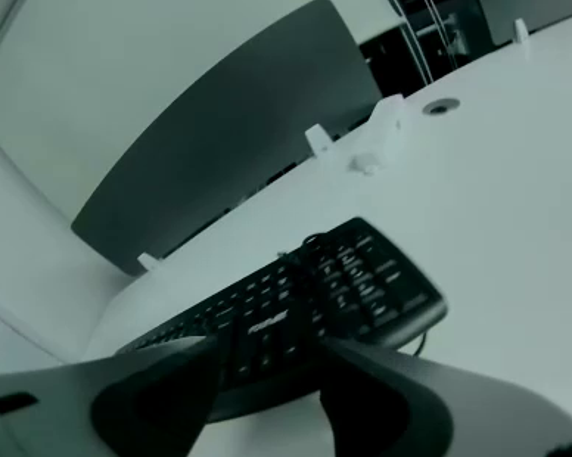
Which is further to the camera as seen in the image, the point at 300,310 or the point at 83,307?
the point at 83,307

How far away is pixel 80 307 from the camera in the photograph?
558 millimetres

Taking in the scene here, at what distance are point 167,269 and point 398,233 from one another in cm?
50.7

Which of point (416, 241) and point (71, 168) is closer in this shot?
point (416, 241)

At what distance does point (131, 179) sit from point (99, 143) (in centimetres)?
28.3

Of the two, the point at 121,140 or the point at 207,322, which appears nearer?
the point at 207,322

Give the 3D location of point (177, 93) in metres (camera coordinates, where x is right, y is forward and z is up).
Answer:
(-0.276, 0.488, 0.353)

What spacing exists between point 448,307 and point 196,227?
1.639 ft

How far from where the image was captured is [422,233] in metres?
0.191

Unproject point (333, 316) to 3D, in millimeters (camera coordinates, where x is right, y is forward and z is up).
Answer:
(31, 135, -55)

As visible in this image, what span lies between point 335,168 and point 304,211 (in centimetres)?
9.9

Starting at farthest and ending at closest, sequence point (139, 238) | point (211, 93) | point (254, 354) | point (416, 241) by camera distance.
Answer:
point (139, 238), point (211, 93), point (416, 241), point (254, 354)

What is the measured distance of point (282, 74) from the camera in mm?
348

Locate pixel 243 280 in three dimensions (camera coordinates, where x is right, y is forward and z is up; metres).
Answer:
(-0.047, 0.244, -0.059)

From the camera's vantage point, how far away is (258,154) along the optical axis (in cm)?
42.7

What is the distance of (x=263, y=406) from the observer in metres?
0.129

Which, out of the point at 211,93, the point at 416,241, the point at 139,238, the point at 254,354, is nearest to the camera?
the point at 254,354

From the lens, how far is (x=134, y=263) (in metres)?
0.544

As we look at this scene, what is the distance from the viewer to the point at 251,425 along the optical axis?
15.4 centimetres

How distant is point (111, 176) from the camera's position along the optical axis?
0.397 meters

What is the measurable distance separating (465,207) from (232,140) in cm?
38.1

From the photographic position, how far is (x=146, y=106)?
49.0 cm

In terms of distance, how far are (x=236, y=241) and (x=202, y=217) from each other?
0.507ft
